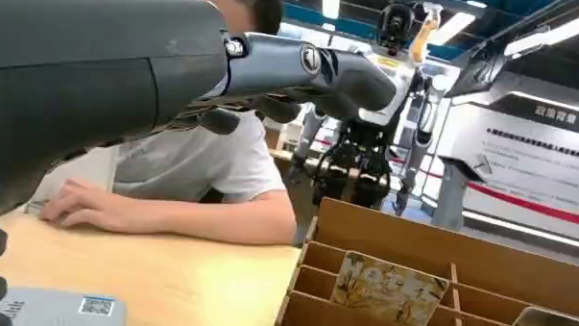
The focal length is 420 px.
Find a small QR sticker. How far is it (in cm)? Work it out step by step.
Position in the image: (96, 305)
Edges: (81, 304), (112, 307)
Size in the image = √((112 − 81)² + (307 − 304)²) = 31 px
True size ≈ 2.0 cm
Depth = focal length × true size ÷ size in the image = 420 × 2.0 ÷ 31 = 27.1 cm
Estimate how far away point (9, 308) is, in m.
0.263
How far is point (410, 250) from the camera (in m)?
0.261
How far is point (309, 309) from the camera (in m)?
0.217
